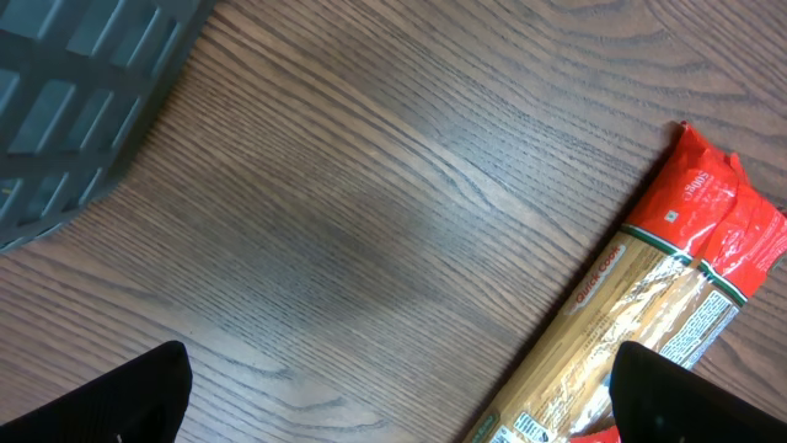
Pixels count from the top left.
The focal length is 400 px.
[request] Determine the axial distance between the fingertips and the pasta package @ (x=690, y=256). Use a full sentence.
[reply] In the gripper's forward direction, the gap from the tips to the pasta package @ (x=690, y=256) measures 0.117 m.
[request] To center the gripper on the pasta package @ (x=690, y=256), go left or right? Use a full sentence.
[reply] Horizontally, the pasta package @ (x=690, y=256) is offset from the gripper to the right.
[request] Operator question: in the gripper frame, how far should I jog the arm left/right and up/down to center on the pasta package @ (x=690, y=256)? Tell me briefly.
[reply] Go 0.163 m right and 0.040 m down.
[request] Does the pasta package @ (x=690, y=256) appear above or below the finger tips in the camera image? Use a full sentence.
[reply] In the camera image, the pasta package @ (x=690, y=256) is above the finger tips.
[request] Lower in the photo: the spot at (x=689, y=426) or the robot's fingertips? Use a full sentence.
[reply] In the photo, the spot at (x=689, y=426) appears lower than the robot's fingertips.
